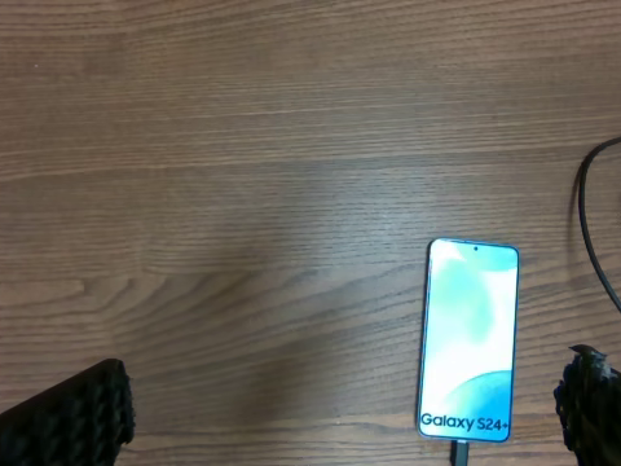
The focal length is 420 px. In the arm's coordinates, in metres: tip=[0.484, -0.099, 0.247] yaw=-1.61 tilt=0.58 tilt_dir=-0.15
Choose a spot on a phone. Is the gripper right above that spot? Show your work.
Phone: at (468, 335)
Spot straight below the gripper: (309, 313)
Offset right in the picture ≈ 0.129 m
Offset up in the picture ≈ -0.016 m
Picture right, in the arm's axes = (cos(yaw), sin(yaw)) = (cos(-1.61), sin(-1.61)) = (-0.039, -0.999)
Picture up, in the arm's axes = (-sin(yaw), cos(yaw)) = (0.999, -0.039)
Move = offset right × picture right + offset up × picture up = 0.129 × (-0.039, -0.999) + (-0.016) × (0.999, -0.039) = (-0.021, -0.128) m
Goal = tip + move = (0.484, -0.099) + (-0.021, -0.128) = (0.463, -0.227) m
Length of the move = √((-0.021)² + (-0.128)²) = 0.130 m
Lined up (within 0.02 m)? 0.130 ≥ 0.02, so no
